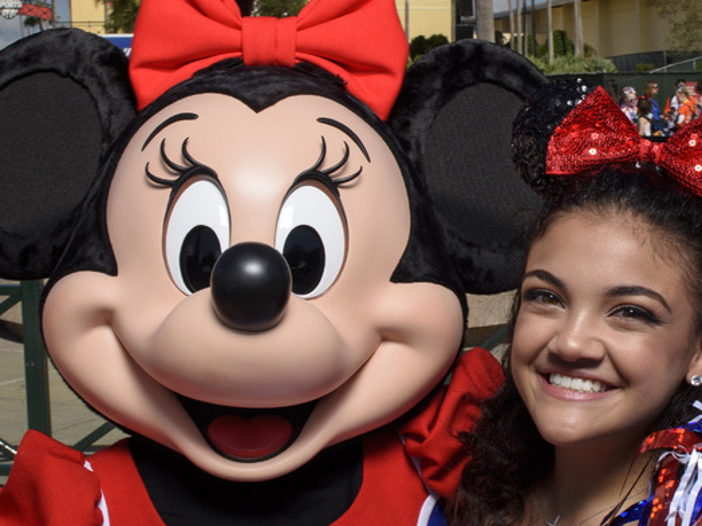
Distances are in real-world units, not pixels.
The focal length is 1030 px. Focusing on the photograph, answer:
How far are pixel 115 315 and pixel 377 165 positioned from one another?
623 millimetres

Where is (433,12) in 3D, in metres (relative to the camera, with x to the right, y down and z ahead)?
(5.59, -17.01, 69.72)

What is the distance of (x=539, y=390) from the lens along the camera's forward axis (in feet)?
5.62

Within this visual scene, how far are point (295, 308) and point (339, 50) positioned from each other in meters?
0.76

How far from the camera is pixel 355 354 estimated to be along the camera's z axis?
2.02 meters

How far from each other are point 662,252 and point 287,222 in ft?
2.46

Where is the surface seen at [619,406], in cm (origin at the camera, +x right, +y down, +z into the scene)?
(43, 23, 164)

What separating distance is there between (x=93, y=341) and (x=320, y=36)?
868 millimetres

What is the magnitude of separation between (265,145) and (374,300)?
1.26 feet

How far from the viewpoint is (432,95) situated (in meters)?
2.50

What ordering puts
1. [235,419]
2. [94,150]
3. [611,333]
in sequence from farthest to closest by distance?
[94,150]
[235,419]
[611,333]

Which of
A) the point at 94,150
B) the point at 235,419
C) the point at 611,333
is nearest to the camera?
the point at 611,333

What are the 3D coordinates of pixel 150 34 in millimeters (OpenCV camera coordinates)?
(-460, -527, 2400)

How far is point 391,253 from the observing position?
2157 millimetres

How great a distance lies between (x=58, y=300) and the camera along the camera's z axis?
7.08ft

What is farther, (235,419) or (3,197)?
(3,197)

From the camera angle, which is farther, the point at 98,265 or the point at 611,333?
the point at 98,265

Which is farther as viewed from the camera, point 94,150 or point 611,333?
point 94,150

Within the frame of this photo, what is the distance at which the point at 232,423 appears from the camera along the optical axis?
2096 mm

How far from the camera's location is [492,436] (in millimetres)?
2028

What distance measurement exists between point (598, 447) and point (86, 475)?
3.38ft

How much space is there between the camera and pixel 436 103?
250cm

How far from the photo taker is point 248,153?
2.08 meters
